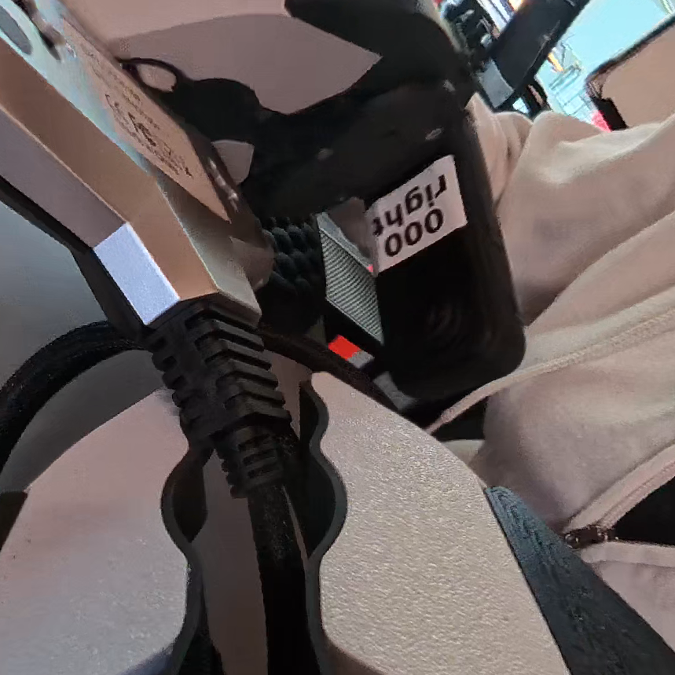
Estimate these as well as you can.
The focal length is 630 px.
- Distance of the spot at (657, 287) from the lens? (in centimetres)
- ~33.7 cm
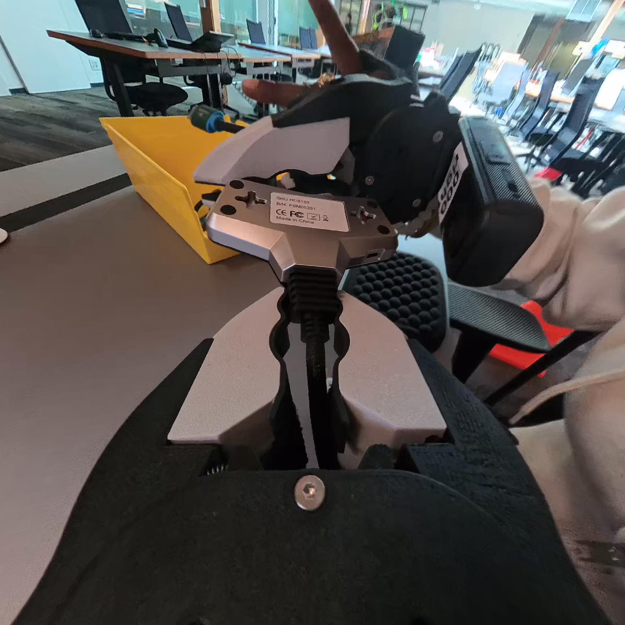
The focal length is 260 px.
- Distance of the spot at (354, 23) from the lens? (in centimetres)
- ~496.5 cm
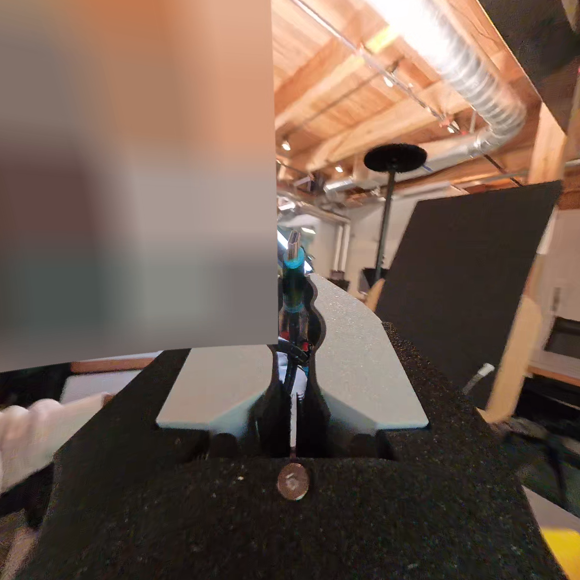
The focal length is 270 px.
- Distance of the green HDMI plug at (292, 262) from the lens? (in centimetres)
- ~12.5 cm
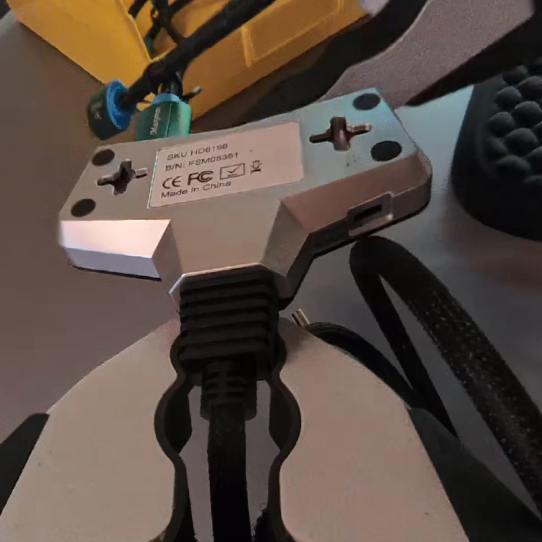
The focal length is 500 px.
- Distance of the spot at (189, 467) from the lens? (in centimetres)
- ~19.4 cm
